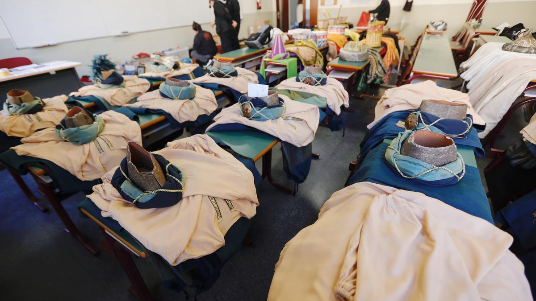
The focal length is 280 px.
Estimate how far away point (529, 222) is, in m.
1.243
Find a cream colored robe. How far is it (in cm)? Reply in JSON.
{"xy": [194, 205], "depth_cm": 94.4}
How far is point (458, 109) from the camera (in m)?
1.321
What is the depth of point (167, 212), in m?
0.935
